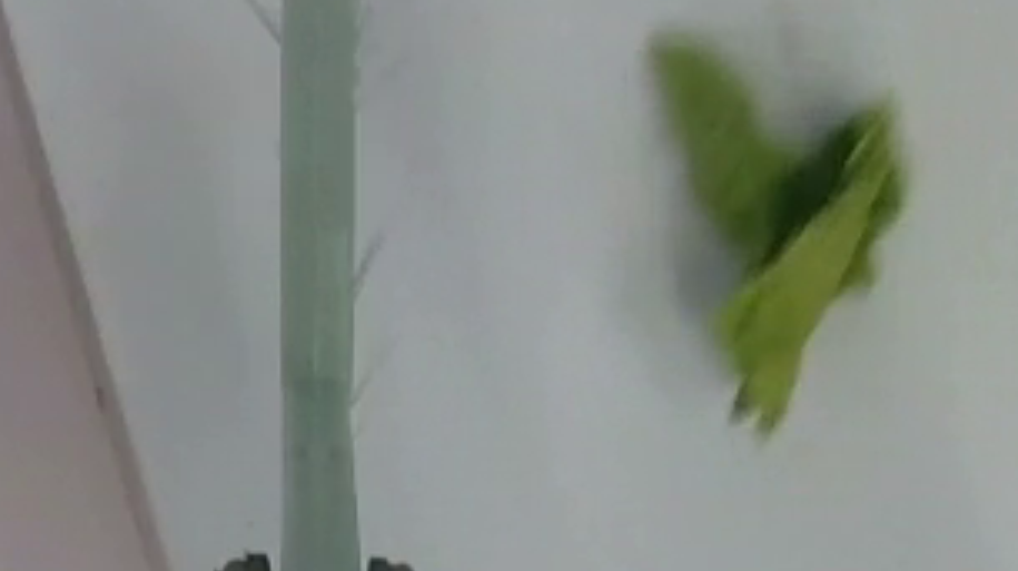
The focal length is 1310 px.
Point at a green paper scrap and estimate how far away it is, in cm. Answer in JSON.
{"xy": [806, 212], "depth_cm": 30.3}
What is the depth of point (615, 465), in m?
0.36
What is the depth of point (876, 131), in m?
0.28
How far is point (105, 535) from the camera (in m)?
0.51
